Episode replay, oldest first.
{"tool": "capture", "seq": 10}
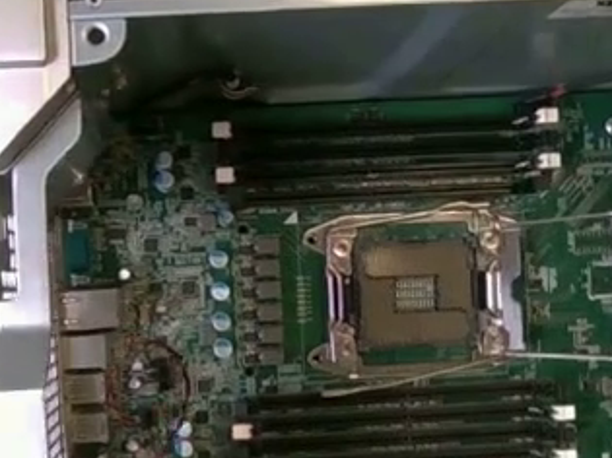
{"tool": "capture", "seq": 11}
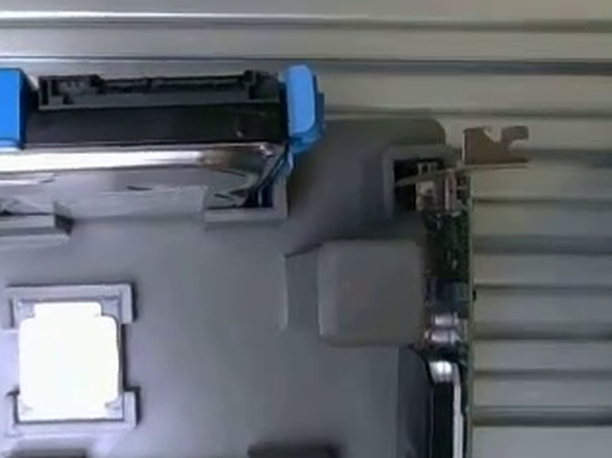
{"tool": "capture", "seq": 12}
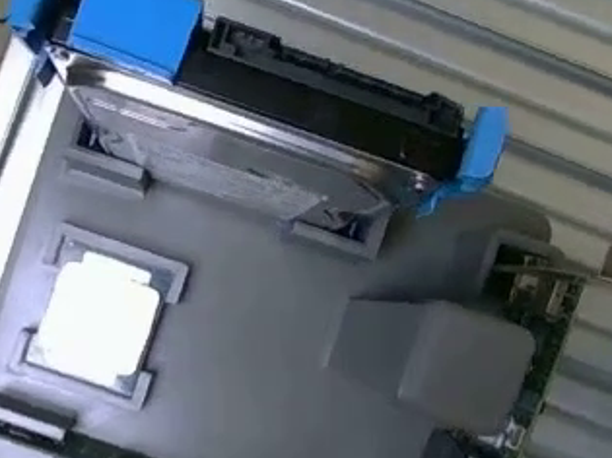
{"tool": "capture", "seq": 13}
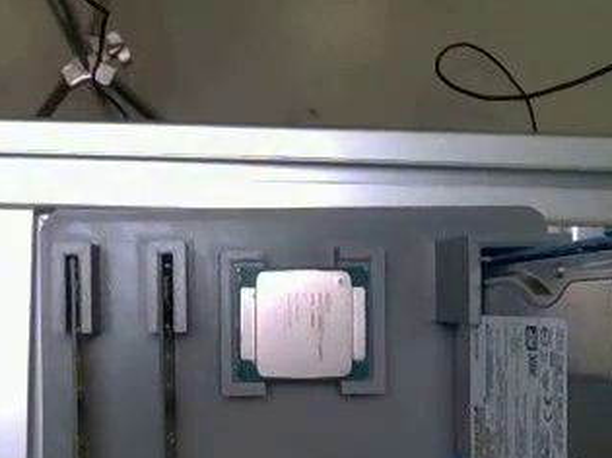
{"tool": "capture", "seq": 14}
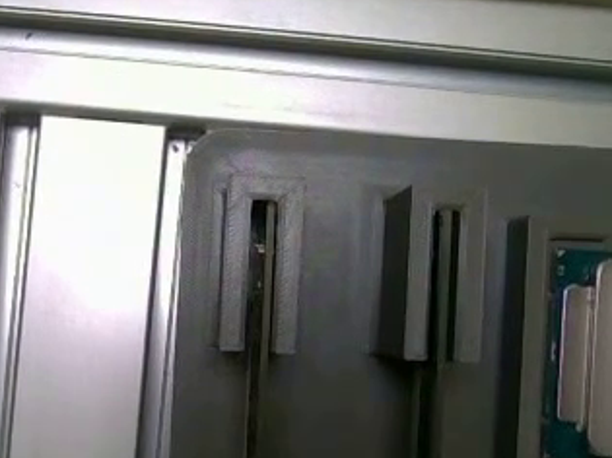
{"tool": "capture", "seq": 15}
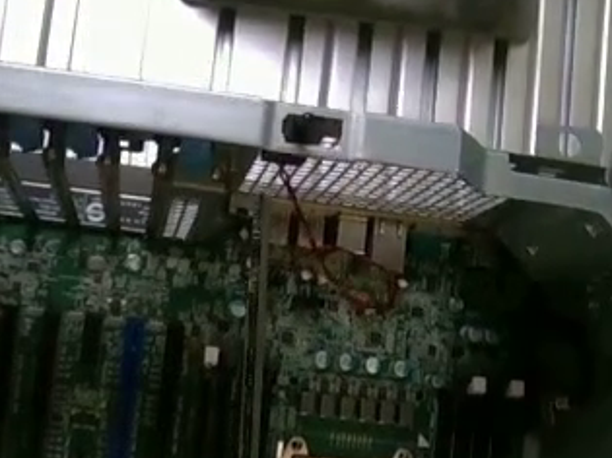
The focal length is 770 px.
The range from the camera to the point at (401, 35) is 46.3 cm.
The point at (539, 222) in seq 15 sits 33.7 cm from the camera.
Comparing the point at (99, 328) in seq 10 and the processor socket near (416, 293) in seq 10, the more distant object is the processor socket near (416, 293) in seq 10.
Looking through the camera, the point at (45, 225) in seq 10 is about 21.6 cm away.
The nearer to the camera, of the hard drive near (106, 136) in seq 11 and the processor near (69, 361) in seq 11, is the hard drive.
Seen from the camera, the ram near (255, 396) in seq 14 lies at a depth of 16.2 cm.
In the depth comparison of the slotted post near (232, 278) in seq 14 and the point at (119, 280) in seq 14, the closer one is the slotted post near (232, 278) in seq 14.
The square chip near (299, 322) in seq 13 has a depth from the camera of 29.8 cm.
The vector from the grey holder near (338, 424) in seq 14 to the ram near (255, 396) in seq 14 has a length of 2.1 cm.
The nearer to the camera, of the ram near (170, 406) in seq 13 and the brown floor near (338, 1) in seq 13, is the ram.
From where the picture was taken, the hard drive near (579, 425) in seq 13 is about 21.6 cm away.
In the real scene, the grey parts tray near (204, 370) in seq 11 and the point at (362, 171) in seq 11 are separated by 11.2 cm, point to point.
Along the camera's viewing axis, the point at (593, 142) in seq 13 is 34.7 cm out.
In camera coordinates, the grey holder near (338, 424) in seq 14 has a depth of 16.9 cm.
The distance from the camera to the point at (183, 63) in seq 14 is 18.6 cm.
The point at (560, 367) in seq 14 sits 16.6 cm from the camera.
